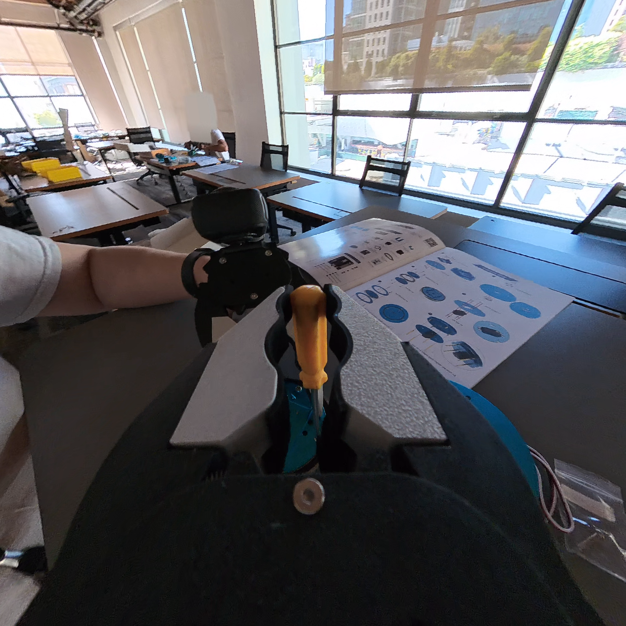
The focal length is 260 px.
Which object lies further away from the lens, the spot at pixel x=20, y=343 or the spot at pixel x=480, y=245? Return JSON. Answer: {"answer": "spot at pixel x=20, y=343"}
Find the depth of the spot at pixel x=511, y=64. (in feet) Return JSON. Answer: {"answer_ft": 7.9}
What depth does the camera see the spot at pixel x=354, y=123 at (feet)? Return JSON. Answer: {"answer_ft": 12.2}
